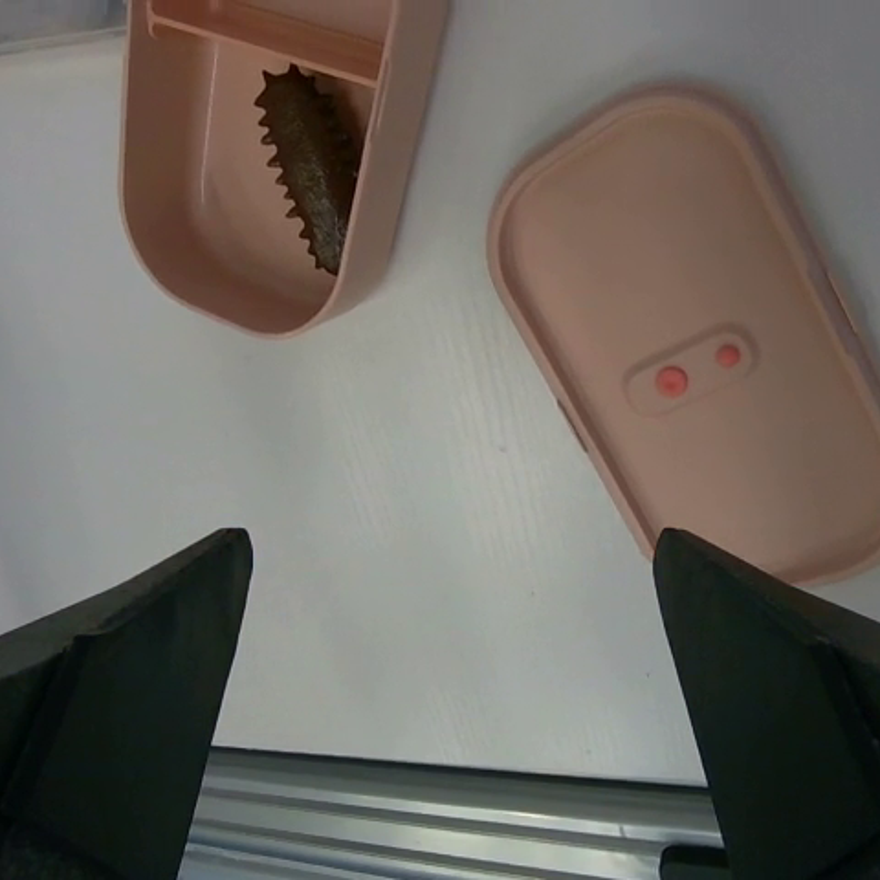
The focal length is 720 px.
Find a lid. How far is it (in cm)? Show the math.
Position in the image: (660, 275)
Edges: (583, 123), (817, 582)
Size in pixels = sqrt((817 - 583)**2 + (582 - 123)**2) = 515 px
Actual size ~ 18.3 cm
Distance = focal length * actual size / size in pixels = 720 * 18.3 / 515 = 25.6 cm
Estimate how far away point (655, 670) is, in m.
0.310
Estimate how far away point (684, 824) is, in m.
0.334
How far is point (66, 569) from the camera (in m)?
0.447
